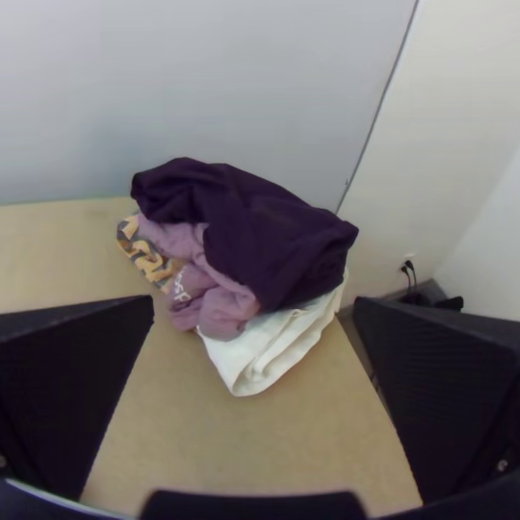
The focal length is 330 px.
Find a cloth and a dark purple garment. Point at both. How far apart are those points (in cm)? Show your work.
Cloth: pixel (212, 303), depth: about 33.1 cm
Dark purple garment: pixel (278, 241), depth: about 31.8 cm
Gap in the image plane: about 9.4 cm
Depth gap = 33.1 - 31.8 = 1.3 cm
Distance = sqrt(gap in the image plane^2 + depth gap^2) = sqrt(9.4^2 + 1.3^2) = 9.5 cm
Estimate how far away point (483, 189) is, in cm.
122.0
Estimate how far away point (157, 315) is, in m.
0.39
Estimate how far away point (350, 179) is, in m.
0.84
